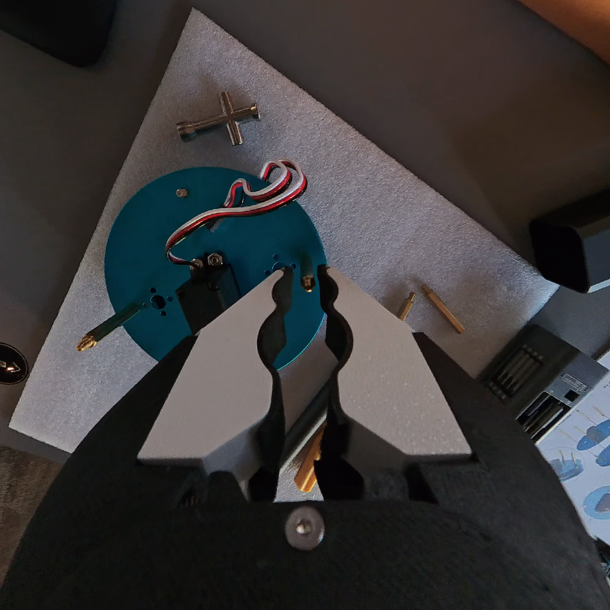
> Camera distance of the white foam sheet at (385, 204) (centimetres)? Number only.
20.6
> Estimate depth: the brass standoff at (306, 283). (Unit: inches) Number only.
6.7
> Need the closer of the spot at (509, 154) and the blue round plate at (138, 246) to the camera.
blue round plate at (138, 246)
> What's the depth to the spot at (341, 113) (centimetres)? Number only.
18.9
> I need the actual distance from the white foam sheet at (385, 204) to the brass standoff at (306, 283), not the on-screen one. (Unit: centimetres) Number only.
8.1
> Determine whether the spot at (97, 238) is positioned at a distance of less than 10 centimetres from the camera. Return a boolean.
False
